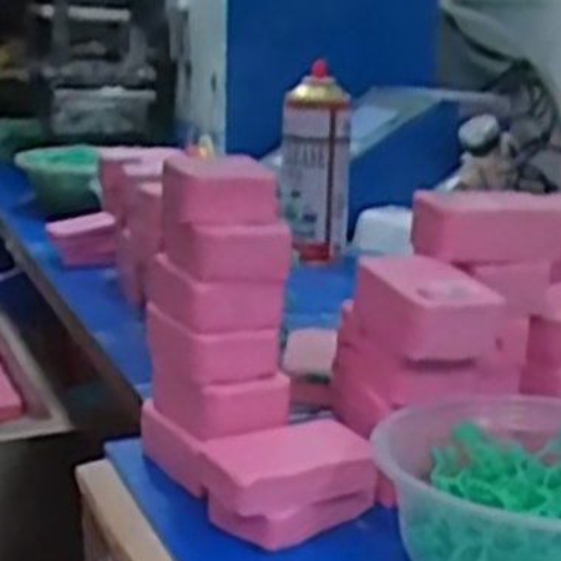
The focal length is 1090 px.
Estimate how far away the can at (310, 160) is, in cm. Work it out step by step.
Edge pixels: (318, 58), (313, 260)
Real span ~ 18.9 cm
Span in pixels = sqrt((318 - 313)**2 + (260 - 58)**2) = 202 px
Depth = focal length * real span / span in pixels = 1090 * 18.9 / 202 = 102.0 cm
